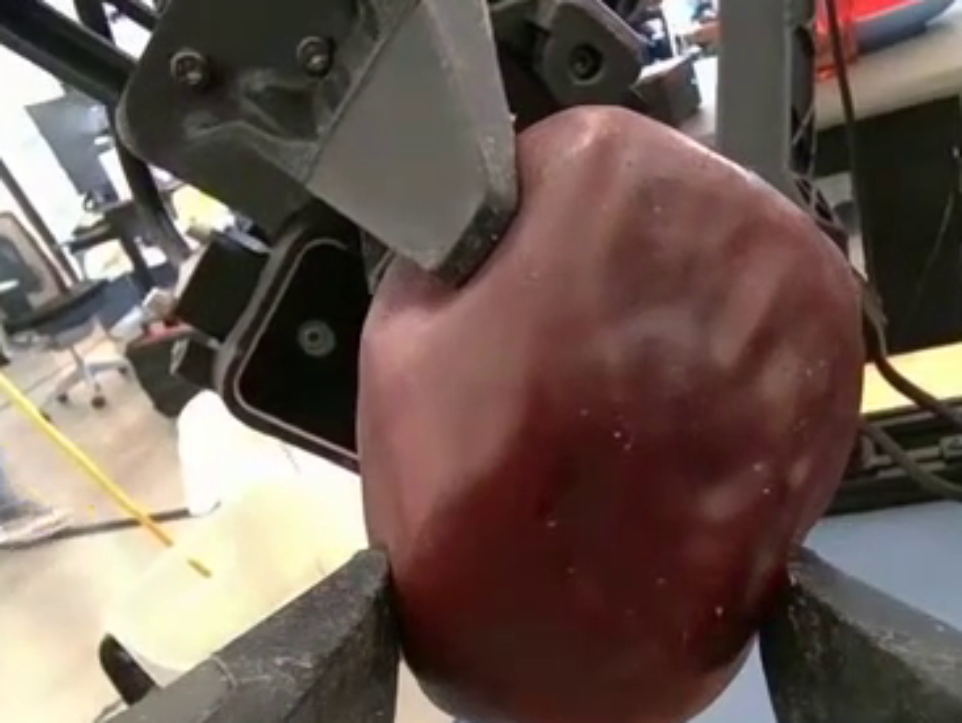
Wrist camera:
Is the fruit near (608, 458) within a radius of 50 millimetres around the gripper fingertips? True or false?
True
